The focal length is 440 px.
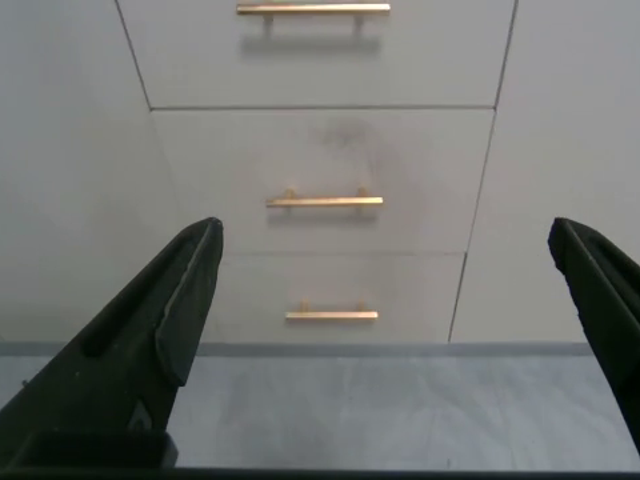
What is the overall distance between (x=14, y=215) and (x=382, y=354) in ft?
1.95

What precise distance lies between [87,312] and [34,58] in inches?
17.08

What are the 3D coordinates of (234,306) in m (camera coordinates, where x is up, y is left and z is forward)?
(-0.108, 0.139, 0.728)

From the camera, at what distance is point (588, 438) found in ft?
2.13

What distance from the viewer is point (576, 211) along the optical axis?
562mm

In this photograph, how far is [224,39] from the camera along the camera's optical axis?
1.463ft

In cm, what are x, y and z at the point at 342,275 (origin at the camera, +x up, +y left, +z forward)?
(-5.4, -3.5, 66.7)

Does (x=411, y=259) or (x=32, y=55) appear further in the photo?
(x=411, y=259)

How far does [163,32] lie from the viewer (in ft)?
1.46

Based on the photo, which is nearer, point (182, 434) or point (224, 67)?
point (224, 67)

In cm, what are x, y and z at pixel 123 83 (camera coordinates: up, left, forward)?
(16.5, 20.6, 47.7)

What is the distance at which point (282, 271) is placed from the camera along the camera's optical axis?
26.19 inches

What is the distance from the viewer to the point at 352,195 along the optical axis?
57.0cm

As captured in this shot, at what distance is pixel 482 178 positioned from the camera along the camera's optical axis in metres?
0.54

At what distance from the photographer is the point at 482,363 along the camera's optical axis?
74.5 centimetres

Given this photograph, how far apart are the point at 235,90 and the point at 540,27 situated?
1.060ft

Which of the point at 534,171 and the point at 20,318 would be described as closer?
the point at 534,171

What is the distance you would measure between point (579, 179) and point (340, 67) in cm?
33.4

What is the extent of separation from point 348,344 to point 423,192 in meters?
0.35

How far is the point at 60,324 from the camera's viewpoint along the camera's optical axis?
0.78 m

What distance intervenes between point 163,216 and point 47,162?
143 millimetres
